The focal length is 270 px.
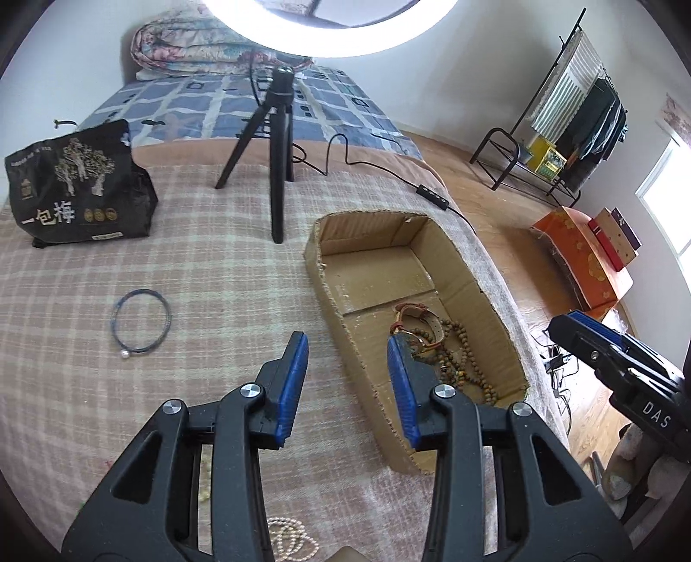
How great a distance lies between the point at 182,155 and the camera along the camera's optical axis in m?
0.35

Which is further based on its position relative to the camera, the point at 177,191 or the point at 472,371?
the point at 177,191

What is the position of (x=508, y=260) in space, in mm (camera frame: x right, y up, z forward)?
(767, 60, 1093)

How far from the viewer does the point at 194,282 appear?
0.808ft

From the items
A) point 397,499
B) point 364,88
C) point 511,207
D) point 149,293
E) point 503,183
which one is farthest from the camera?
point 503,183

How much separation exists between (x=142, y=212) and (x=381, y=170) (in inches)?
16.42

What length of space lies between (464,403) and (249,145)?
1.598 feet

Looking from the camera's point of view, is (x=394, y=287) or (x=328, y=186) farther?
(x=328, y=186)

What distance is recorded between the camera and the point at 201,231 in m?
0.29

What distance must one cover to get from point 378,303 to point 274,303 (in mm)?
113

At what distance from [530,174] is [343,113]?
7.514 feet

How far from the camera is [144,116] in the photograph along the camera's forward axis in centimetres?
42.5

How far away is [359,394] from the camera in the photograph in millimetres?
219

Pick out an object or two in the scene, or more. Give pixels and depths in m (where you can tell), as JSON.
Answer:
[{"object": "black snack bag", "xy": [78, 182]}, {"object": "shallow cardboard box", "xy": [318, 260], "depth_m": 0.233}, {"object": "pearl string", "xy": [290, 541]}, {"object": "brown-strapped watch", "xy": [410, 320], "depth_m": 0.297}, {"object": "black tripod", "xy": [277, 151], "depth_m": 0.264}, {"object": "dark blue cord bracelet", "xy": [143, 320]}]

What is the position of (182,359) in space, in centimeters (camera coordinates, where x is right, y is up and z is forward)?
(-14.8, -7.9, 20.0)

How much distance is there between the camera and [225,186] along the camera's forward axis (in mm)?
344

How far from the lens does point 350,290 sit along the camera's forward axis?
294 millimetres

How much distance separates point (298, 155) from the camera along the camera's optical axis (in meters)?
0.44
